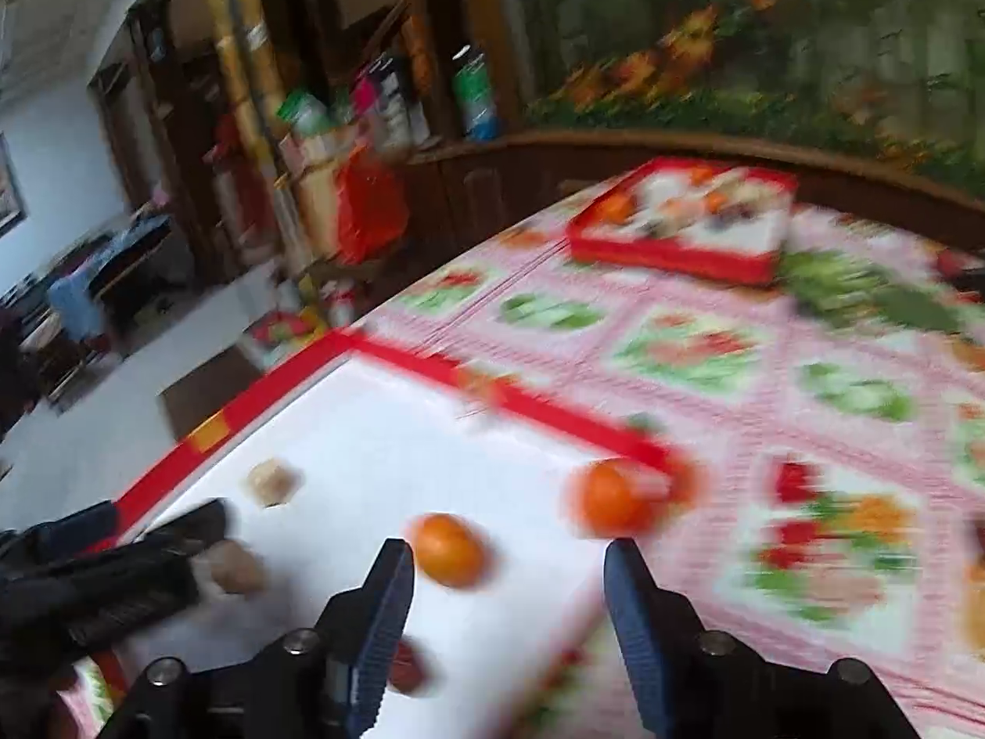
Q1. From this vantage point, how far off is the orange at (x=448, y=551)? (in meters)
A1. 0.177m

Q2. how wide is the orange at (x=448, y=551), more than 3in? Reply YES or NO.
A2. NO

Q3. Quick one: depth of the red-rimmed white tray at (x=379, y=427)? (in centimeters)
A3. 27.2cm

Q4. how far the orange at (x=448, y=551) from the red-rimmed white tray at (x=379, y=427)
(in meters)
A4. 0.118m

